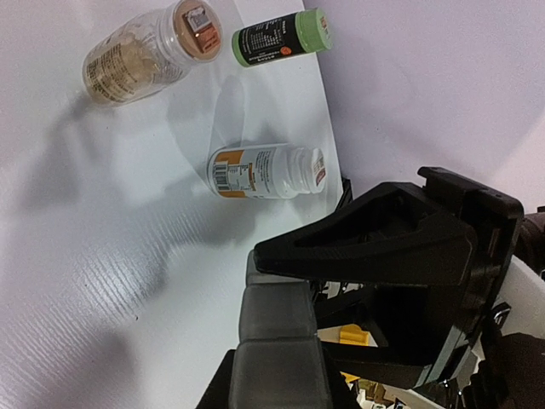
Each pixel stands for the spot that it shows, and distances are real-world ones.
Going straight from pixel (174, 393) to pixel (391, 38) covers 68.5 centimeters.
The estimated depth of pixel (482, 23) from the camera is 38.9 centimeters.
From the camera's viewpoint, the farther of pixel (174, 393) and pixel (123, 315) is pixel (174, 393).
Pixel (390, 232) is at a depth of 12.6 centimeters.
